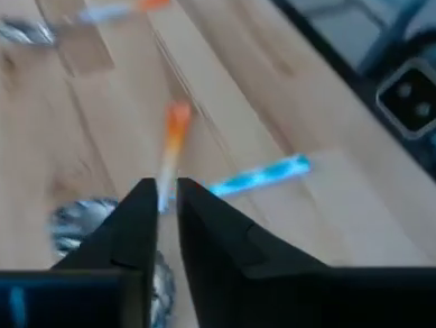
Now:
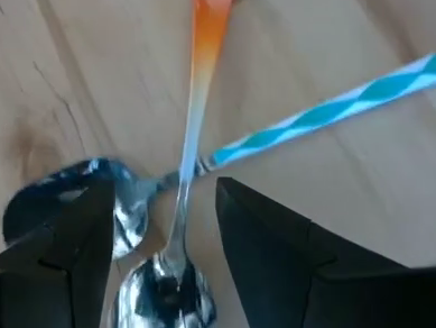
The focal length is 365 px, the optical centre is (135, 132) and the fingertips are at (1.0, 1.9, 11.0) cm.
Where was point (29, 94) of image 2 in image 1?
[63, 157]
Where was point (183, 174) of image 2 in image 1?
[159, 207]
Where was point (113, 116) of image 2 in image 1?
[115, 174]
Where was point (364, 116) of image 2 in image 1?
[267, 188]
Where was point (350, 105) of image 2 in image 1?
[256, 177]
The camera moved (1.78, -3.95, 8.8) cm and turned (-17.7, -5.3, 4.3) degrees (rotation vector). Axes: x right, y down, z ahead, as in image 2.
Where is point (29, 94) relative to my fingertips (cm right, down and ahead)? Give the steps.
In image 1: (63, 157)
Lens distortion: small
Corrected for the turn = (63, 157) rotated by (17.7, 5.3, -4.3) degrees = (94, 47)
Shift in x = 94 − 29 = 65 px
Pixels from centre = 94 − 135 = -41 px
Depth = (focal length × move right − pixels from centre × move ahead) / shift = (365 × 1.78 − (-41) × 8.8) / 65 = (649.7 − (-360.8)) / 65 = 1010.5 / 65 = 15.5 cm
Right of the camera = (x − centre x) × depth / focal length = (29 − 135) × 15.5 / 365 = -4.5 cm
Down from the camera = (y − centre y) × depth / focal length = (94 − 132) × 15.5 / 365 = -1.6 cm
From the fingertips = (right, down, depth) − fingertips = (-4.5, -1.6, 15.5) − (1.0, 1.9, 11.0) = (-5.5, -3.5, 4.5) cm
Is that point where the fingertips would close? no
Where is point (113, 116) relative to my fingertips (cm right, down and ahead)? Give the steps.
In image 1: (115, 174)
Lens distortion: small
Corrected for the turn = (115, 174) rotated by (17.7, 5.3, -4.3) degrees = (148, 60)
Shift in y = 60 − 116 = -56 px
Pixels from centre = 60 − 132 = -72 px
Depth = (focal length × move down − pixels from centre × move ahead) / shift = (365 × (-3.95) − (-72) × 8.8) / (-56) = (-1441.75 − (-633.6)) / (-56) = -808.15 / (-56) = 14.4 cm
Right of the camera = (x − centre x) × depth / focal length = (113 − 135) × 14.4 / 365 = -0.9 cm
Down from the camera = (y − centre y) × depth / focal length = (116 − 132) × 14.4 / 365 = -0.6 cm
From the fingertips = (right, down, depth) − fingertips = (-0.9, -0.6, 14.4) − (1.0, 1.9, 11.0) = (-1.9, -2.5, 3.4) cm
Is that point where the fingertips would close? no
